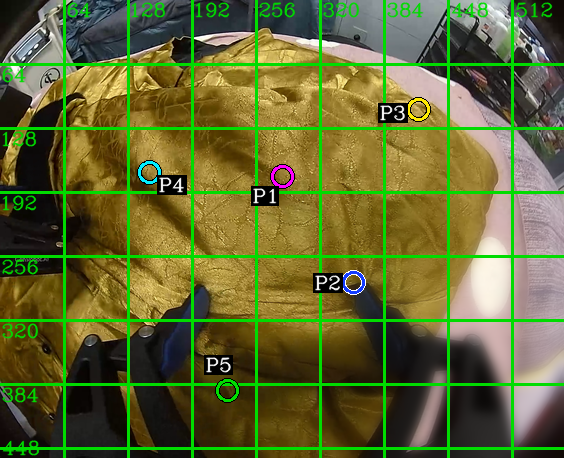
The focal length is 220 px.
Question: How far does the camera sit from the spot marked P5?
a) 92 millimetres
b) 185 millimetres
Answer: a

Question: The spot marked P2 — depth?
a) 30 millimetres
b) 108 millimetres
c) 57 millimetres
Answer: b

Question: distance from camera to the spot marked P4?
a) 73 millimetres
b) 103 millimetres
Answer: b

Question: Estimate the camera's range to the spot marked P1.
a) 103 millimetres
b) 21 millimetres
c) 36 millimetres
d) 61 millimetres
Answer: a

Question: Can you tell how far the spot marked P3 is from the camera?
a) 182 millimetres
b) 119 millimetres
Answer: b

